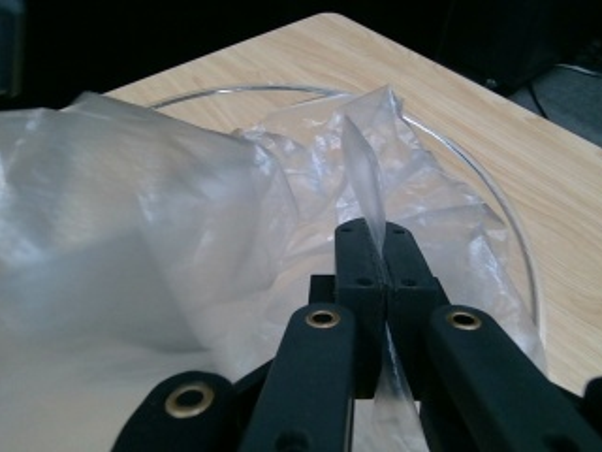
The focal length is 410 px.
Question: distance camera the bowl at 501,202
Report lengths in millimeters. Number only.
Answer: 332

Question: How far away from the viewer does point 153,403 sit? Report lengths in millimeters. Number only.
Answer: 55

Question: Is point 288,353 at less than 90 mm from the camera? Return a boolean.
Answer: true

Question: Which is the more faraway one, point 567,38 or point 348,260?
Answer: point 567,38

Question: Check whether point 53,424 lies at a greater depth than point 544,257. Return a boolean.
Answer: false

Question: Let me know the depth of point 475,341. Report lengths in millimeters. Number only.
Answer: 62

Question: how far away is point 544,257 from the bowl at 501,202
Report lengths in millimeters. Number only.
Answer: 60

